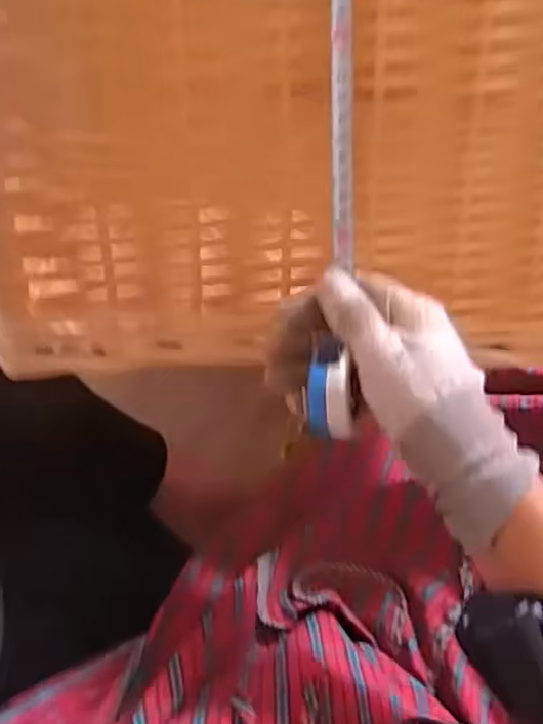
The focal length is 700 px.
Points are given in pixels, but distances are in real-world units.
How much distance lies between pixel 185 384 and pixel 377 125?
1.664ft

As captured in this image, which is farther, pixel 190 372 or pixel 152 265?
pixel 190 372

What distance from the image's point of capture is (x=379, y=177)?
0.409m

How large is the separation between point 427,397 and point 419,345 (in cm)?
2.8

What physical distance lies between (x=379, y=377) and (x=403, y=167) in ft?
0.441

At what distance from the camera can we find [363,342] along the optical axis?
358 mm

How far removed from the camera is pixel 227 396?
2.821 ft

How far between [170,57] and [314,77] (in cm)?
7.6

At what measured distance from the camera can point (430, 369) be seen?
0.338 meters

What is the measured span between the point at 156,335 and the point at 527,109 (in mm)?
256

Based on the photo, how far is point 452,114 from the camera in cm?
39.3

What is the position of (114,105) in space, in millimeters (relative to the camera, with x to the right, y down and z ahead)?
(-82, -136, 387)

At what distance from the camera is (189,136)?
397 mm

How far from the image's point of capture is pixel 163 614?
0.455 m

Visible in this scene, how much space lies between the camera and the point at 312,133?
399 millimetres

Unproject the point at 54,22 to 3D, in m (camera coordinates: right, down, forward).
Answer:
(-0.106, -0.168, 0.365)

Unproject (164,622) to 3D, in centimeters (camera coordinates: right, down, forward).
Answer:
(-6.8, 16.9, 45.1)

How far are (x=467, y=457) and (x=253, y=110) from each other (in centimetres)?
22.1

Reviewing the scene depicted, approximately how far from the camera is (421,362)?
0.340 metres
